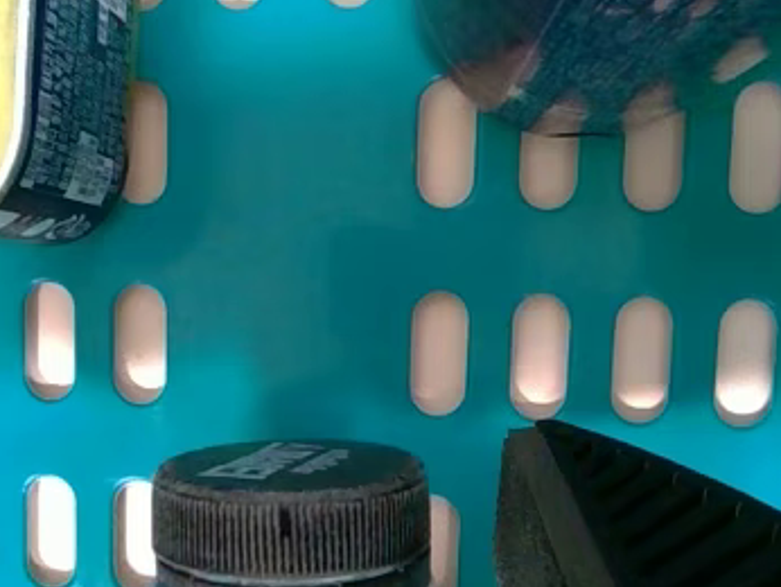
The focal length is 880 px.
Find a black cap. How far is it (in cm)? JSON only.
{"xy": [285, 531], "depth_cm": 10.9}
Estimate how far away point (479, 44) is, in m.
0.12
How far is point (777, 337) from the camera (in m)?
0.15
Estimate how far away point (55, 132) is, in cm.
12.7
